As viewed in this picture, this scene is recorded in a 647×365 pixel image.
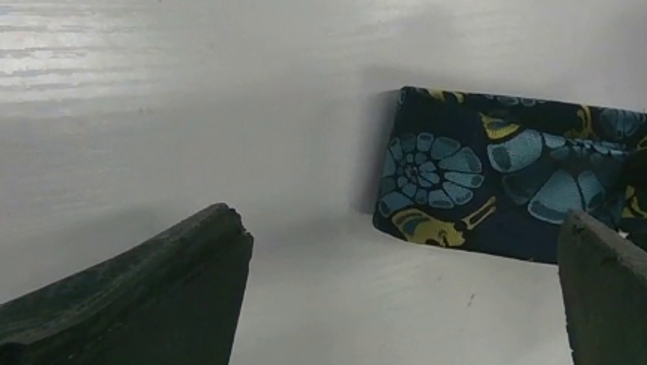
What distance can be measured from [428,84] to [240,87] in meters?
0.07

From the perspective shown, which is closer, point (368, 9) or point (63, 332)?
point (63, 332)

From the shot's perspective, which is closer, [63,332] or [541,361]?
[63,332]

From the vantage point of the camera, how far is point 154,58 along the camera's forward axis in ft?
0.65

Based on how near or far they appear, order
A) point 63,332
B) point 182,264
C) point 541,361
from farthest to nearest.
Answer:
point 541,361 > point 182,264 > point 63,332

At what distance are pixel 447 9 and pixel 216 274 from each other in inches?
6.09

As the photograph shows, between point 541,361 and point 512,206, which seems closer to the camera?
point 512,206

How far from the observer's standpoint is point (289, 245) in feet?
0.73

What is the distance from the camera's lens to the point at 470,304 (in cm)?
25.9

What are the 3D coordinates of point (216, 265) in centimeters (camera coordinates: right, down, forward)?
(-2.0, 1.6, 13.3)

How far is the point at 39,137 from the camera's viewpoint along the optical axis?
0.19m

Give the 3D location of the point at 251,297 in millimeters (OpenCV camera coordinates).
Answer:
(-22, 37, 217)

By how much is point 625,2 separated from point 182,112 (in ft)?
0.71

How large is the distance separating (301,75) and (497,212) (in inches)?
3.30

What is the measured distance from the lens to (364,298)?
0.24 meters

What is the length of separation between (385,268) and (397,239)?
0.038 ft

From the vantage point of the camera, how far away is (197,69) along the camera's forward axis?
203 mm

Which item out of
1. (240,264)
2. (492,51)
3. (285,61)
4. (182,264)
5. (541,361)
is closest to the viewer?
(182,264)

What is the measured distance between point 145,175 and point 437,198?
0.10 meters

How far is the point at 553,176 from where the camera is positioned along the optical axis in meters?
0.23

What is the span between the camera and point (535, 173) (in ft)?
0.75

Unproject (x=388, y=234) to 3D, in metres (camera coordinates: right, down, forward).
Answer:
(0.024, 0.019, 0.238)

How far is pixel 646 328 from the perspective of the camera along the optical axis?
0.276 ft
